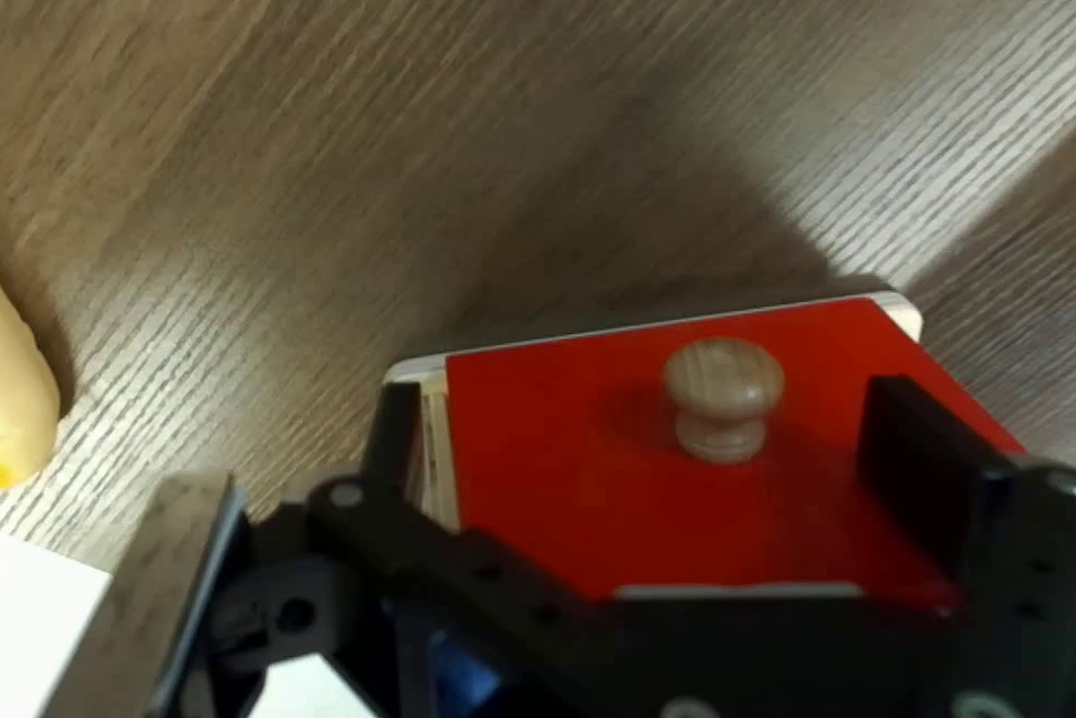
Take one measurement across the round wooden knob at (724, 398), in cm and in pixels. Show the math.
True size ≈ 2.5 cm
Edges: (724, 339), (724, 464)
Size in the image = 464 − 339 = 125 px
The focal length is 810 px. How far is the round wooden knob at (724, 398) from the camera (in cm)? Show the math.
Depth = focal length × true size / size in the image = 810 × 2.5 / 125 = 16.2 cm
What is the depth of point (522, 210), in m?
0.201
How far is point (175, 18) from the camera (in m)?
0.171
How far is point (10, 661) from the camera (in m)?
0.277
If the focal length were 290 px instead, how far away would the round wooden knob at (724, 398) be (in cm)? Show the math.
Depth = focal length × true size / size in the image = 290 × 2.5 / 125 = 5.8 cm
